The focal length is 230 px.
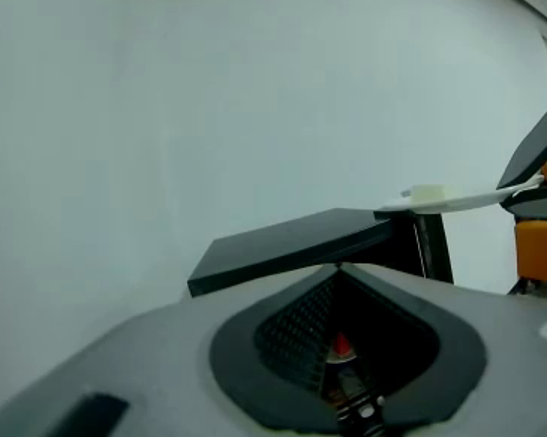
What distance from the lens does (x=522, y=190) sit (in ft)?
0.34

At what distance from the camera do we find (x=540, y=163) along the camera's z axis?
0.09 meters

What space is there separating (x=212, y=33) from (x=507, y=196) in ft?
3.00

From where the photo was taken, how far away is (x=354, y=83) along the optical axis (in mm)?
719

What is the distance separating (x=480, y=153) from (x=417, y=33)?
742 mm

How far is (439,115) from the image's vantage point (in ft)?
2.58

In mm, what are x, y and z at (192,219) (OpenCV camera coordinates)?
(-237, 7, 684)

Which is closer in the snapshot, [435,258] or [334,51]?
[435,258]

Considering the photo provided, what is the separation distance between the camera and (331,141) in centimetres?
73.0

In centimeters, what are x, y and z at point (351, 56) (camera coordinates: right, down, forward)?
(28.9, -64.1, 70.5)

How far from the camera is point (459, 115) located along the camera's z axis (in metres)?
0.80

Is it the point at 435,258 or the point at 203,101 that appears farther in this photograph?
the point at 203,101

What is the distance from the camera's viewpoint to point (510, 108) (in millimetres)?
863

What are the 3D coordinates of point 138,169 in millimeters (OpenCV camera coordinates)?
(-402, -124, 643)

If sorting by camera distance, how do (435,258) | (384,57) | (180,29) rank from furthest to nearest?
(384,57) → (180,29) → (435,258)

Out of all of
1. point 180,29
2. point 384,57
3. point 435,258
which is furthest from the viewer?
point 384,57

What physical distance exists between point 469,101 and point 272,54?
108.6 centimetres

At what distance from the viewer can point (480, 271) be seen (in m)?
0.92

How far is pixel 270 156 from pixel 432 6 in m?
1.36

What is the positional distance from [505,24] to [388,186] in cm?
211.2

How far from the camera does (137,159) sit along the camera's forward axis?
63.9cm

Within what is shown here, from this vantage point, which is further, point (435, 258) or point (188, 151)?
point (188, 151)

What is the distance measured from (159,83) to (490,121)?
5.408ft
